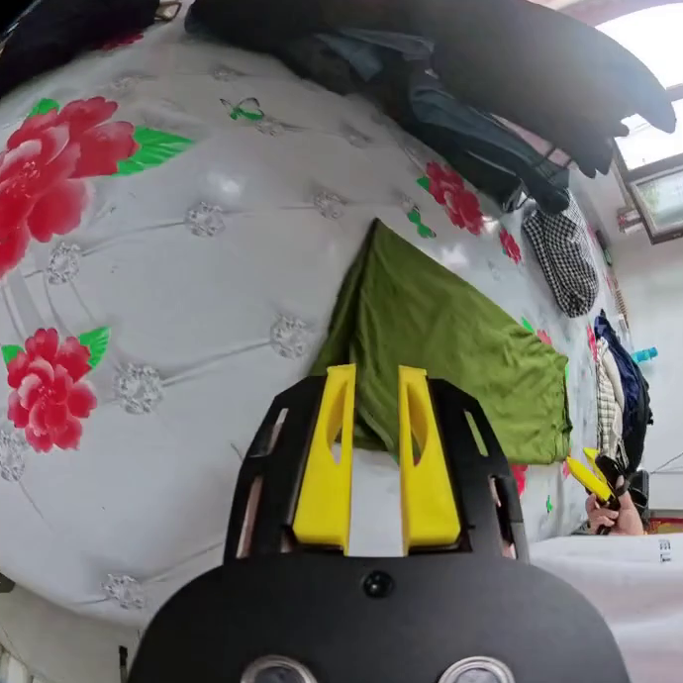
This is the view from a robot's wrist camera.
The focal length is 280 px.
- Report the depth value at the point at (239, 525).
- 0.061 m.
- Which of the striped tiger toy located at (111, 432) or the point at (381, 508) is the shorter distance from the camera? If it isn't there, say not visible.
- not visible
